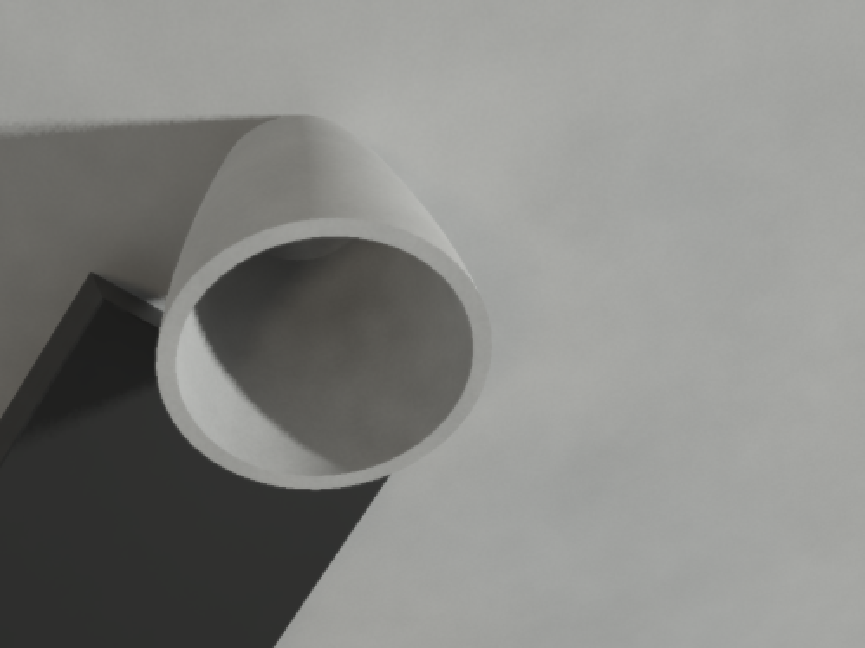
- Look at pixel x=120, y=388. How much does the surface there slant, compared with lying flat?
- 20°
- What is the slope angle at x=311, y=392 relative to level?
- 81°
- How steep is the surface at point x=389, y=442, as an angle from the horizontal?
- 86°
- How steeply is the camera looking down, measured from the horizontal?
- 54°
